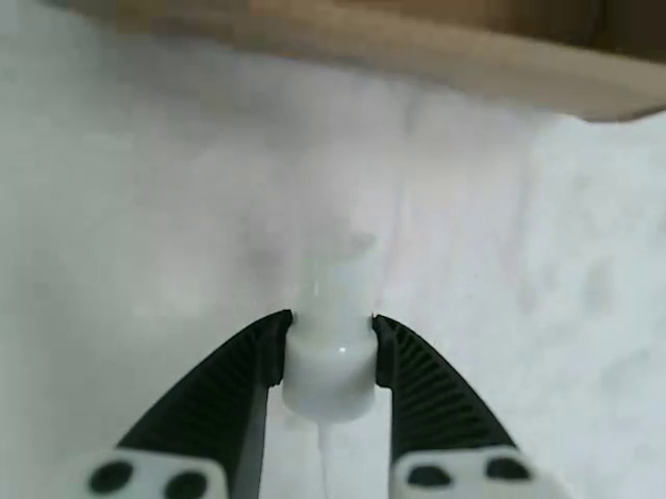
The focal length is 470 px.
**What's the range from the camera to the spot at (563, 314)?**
Around 15.3 cm

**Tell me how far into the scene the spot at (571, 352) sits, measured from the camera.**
Around 15.6 cm

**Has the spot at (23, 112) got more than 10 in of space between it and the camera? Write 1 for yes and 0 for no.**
0

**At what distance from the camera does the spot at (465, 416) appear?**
Around 9.1 cm

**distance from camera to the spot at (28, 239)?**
Around 15.7 cm

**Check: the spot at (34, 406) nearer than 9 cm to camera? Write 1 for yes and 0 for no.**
0

